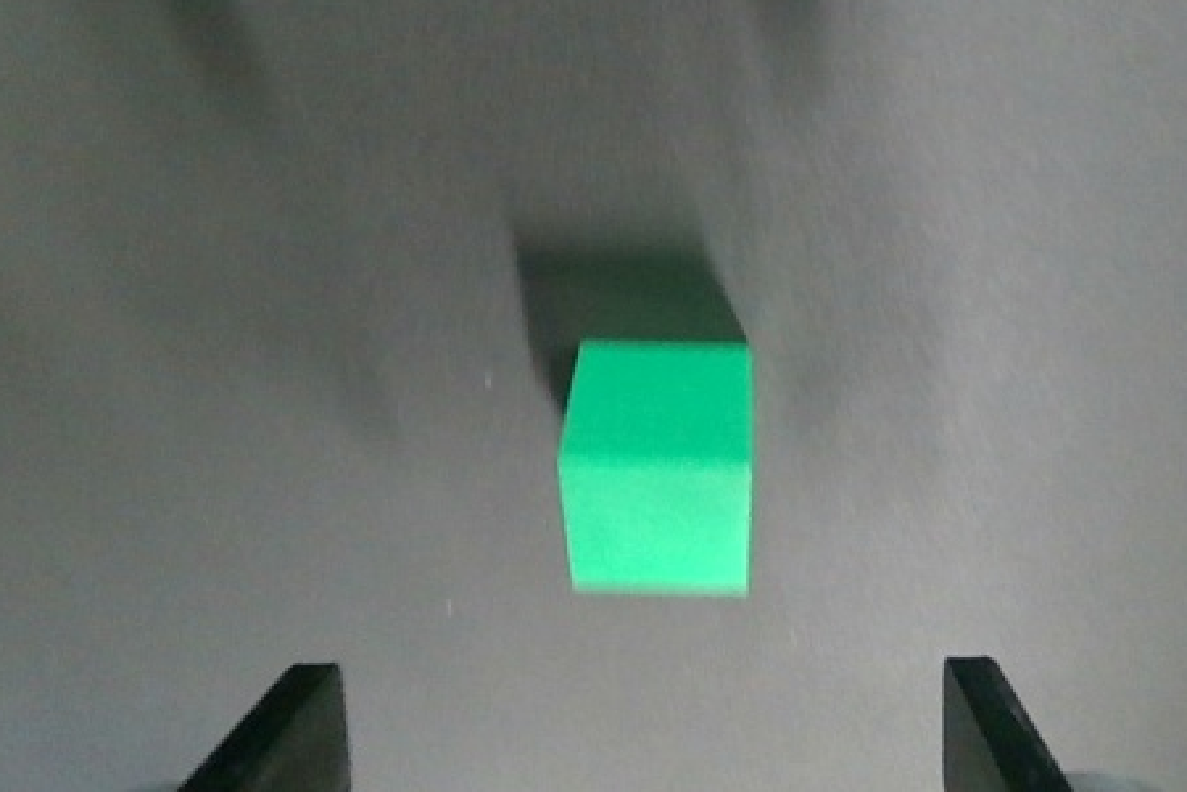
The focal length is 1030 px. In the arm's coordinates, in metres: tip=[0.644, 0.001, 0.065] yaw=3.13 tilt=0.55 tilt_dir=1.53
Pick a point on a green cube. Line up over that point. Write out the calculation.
Green cube: at (655, 455)
Where the gripper would land: (659, 550)
Gap right in the picture: about 0.001 m
Gap up in the picture: about 0.021 m
Picture right, in the arm's axes = (cos(yaw), sin(yaw)) = (cos(3.13), sin(3.13)) = (-1.000, 0.012)
Picture up, in the arm's axes = (-sin(yaw), cos(yaw)) = (-0.012, -1.000)
Move = gap right * picture right + gap up * picture up = 0.001 * (-1.000, 0.012) + 0.021 * (-0.012, -1.000) = (-0.001, -0.021) m
New position = tip + move = (0.644, 0.001) + (-0.001, -0.021) = (0.643, -0.020) m
Length of the move = sqrt((-0.001)^2 + (-0.021)^2) = 0.021 m
Already lined up (within 0.02 m)? 0.021 >= 0.02, so no
